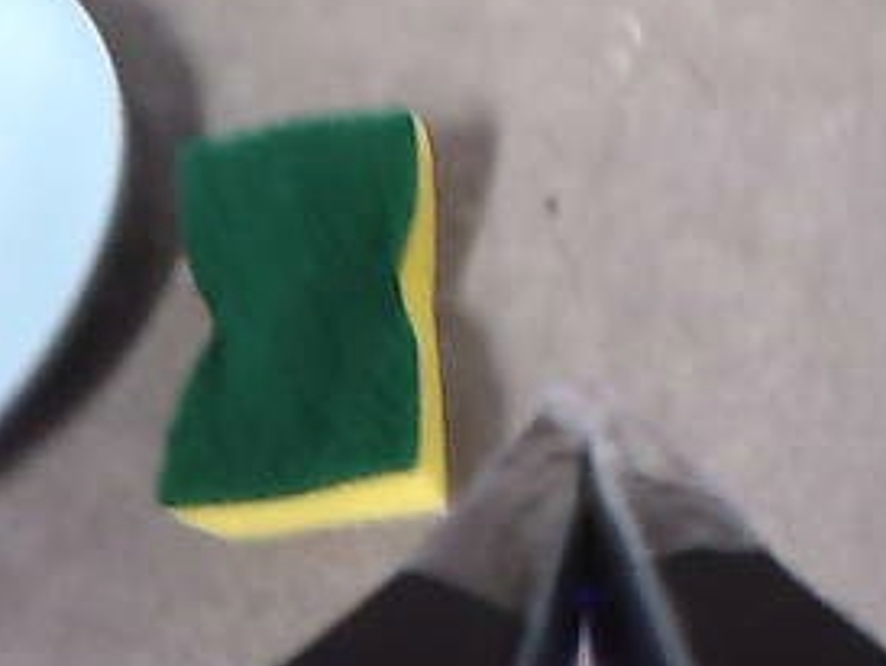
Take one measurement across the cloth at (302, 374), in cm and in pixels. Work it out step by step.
True size ~ 10.3 cm
Edges: (302, 121), (302, 531)
Apparent size = 531 - 121 = 410 px
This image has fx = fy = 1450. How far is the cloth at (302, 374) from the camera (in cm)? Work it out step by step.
Depth = focal length * true size / apparent size = 1450 * 10.3 / 410 = 36.4 cm
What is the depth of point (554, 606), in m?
0.105
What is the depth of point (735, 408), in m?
0.349
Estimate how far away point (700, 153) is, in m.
0.385
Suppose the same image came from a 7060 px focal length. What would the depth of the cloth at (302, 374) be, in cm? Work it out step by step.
Depth = focal length * true size / apparent size = 7060 * 10.3 / 410 = 177.4 cm
